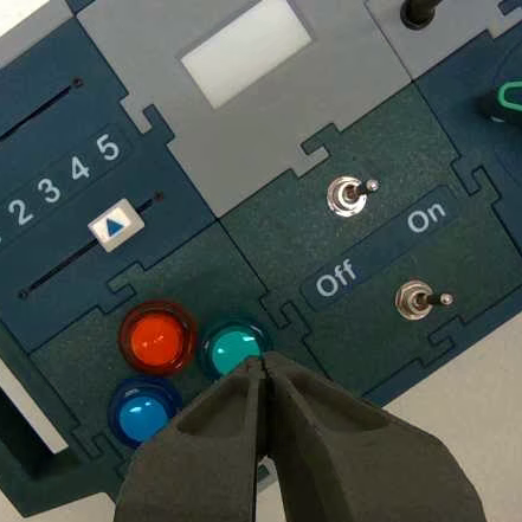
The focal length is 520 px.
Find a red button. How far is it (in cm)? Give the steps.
Pixel: (158, 326)
Edges: (118, 338), (194, 338)
Apparent span = 194 - 118 = 76 px
Physical span ≈ 3.1 cm
Depth = focal length · physical span / apparent span = 520 · 3.1 / 76 = 21.2 cm
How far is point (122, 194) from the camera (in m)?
0.208
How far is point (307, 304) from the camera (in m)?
0.216
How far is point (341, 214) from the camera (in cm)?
21.2
